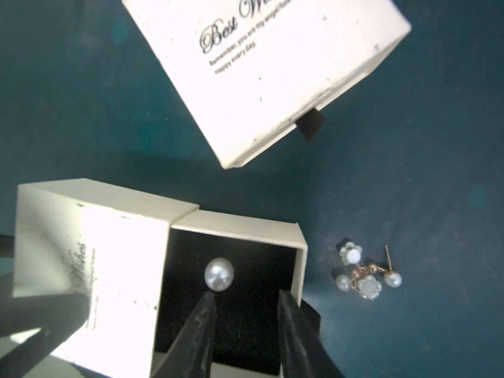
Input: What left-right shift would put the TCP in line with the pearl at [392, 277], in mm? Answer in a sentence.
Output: The horizontal offset in the image from the tool tip to the pearl at [392, 277] is 81 millimeters right.
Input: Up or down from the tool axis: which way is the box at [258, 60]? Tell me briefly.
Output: The gripper should go up.
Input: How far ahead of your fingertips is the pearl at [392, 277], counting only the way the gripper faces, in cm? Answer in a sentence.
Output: Depth-wise, along the approach, the pearl at [392, 277] lies in front of the fingers by 1.8 centimeters.
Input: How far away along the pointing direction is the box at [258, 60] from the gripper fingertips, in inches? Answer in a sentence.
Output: Moving straight along its axis, the tool tip reaches the level of the box at [258, 60] after 1.2 inches.
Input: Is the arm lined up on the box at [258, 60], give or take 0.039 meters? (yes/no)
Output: No
